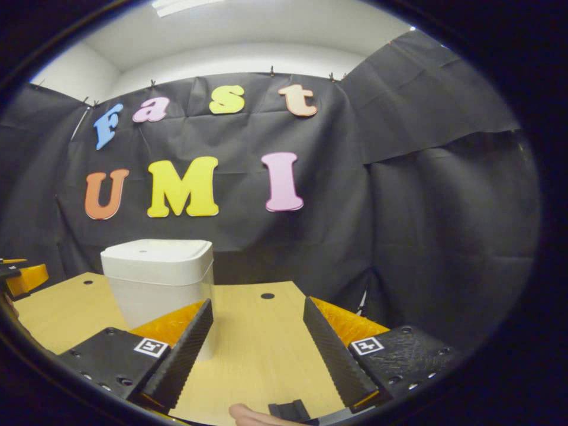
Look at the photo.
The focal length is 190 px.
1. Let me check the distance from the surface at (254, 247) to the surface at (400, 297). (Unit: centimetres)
73.9
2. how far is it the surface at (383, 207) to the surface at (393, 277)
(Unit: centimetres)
36.4
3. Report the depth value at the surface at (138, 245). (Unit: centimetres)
30.9
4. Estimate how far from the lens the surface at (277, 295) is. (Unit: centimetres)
68.9
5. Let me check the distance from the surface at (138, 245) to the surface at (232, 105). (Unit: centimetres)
91.1
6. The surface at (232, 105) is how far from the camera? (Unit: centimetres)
83.7
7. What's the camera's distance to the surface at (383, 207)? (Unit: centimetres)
79.3
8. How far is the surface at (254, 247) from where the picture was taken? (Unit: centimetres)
81.6
